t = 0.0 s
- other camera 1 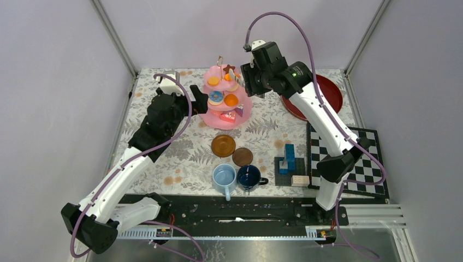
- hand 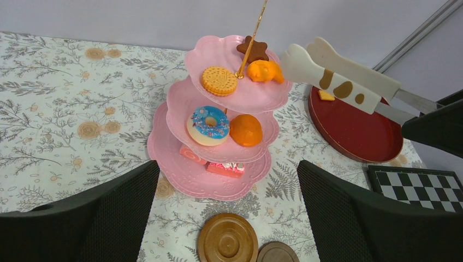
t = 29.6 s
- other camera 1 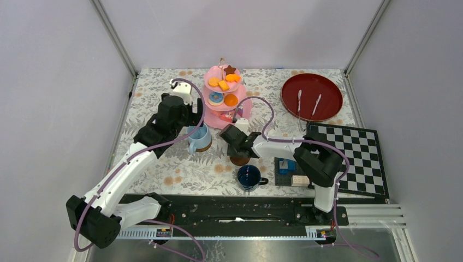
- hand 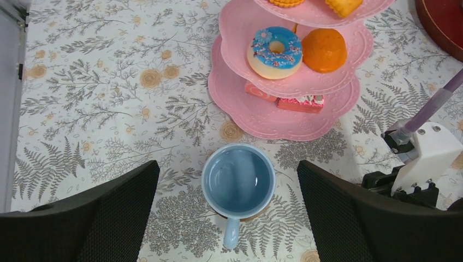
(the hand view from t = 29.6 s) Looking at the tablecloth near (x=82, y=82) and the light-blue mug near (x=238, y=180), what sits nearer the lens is the light-blue mug.
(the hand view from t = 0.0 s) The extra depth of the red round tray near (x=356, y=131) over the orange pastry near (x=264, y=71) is 31.6 centimeters.
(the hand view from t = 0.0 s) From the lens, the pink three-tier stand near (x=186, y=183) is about 43.7 centimeters away.
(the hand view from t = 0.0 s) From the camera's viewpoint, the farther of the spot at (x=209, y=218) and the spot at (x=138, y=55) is the spot at (x=138, y=55).
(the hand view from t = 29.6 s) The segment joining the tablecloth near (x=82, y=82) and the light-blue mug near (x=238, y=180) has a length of 35.0 centimeters.
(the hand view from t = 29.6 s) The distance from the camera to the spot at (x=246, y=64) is 30.4 centimeters.
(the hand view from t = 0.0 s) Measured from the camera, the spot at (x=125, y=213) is 10.1 centimeters away.
